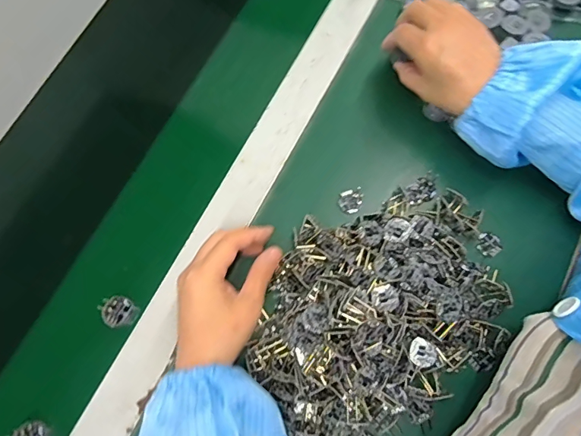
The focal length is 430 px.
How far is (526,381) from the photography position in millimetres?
299

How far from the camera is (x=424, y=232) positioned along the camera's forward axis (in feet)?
1.32

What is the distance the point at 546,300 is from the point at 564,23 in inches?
12.21

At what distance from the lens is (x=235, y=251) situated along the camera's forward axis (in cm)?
37.2

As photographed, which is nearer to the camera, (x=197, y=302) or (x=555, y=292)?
(x=197, y=302)

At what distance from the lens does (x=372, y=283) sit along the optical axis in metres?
0.39

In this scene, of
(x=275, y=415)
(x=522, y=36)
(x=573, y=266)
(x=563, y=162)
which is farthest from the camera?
(x=522, y=36)

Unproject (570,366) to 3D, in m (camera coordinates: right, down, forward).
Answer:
(0.184, 0.097, 0.282)

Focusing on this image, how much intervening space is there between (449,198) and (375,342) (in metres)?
0.16

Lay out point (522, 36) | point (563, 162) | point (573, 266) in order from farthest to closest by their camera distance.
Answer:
1. point (522, 36)
2. point (573, 266)
3. point (563, 162)

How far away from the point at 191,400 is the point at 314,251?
6.68 inches

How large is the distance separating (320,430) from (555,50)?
372 mm

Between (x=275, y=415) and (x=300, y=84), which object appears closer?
(x=275, y=415)

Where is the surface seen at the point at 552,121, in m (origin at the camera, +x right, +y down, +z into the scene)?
(0.221, -0.082, 0.363)

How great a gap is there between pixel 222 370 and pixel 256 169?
214 millimetres

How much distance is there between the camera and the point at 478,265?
0.42 metres

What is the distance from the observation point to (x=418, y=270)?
0.39 meters

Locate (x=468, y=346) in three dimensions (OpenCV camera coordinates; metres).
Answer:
(0.162, 0.117, 0.392)

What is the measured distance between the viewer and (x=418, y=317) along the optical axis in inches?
15.20

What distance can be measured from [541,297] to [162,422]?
362mm

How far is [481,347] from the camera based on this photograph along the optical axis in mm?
391

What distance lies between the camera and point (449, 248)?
406 millimetres
